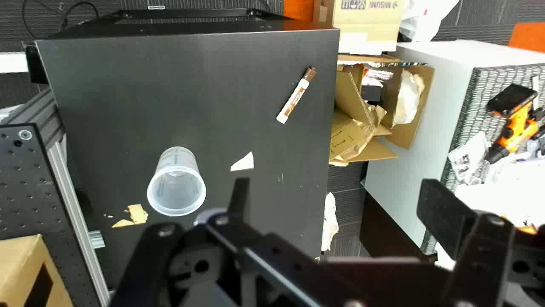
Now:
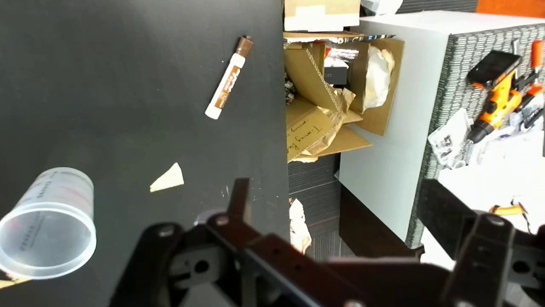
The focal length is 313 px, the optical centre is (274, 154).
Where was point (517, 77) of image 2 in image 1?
[534, 109]
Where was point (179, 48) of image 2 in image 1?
[266, 73]
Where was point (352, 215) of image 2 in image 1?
[373, 221]
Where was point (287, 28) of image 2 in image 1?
hidden
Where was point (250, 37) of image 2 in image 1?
[315, 68]
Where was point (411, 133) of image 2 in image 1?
[434, 150]
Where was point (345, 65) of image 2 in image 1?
[380, 84]
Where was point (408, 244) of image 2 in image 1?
[423, 249]
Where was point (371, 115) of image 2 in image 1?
[399, 130]
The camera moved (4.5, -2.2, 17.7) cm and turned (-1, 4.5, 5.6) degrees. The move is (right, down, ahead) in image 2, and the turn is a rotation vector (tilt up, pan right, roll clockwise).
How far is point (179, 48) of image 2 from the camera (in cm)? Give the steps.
In image 1: (266, 73)
Lens distortion: small
Corrected for the turn = (266, 73) rotated by (1, -4.5, -5.6) degrees = (233, 69)
Parallax in x = 233 - 179 = 54 px
Pixels from centre = 233 - 274 = -41 px
Depth = (focal length × move right - pixels from centre × move ahead) / parallax = (313 × 4.5 - (-41) × 17.7) / 54 = (1408.5 - (-725.7)) / 54 = 2134.2 / 54 = 39.5 cm
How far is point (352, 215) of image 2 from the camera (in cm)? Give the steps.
In image 1: (373, 221)
Lens distortion: small
Corrected for the turn = (373, 221) rotated by (1, -4.5, -5.6) degrees = (352, 205)
Parallax in y = 205 - 215 = -10 px
Pixels from centre = 205 - 154 = 51 px
Depth = (focal length × move down - pixels from centre × move ahead) / parallax = (313 × (-2.2) - 51 × 17.7) / (-10) = (-688.6 - 902.7) / (-10) = -1591.3 / (-10) = 159.1 cm
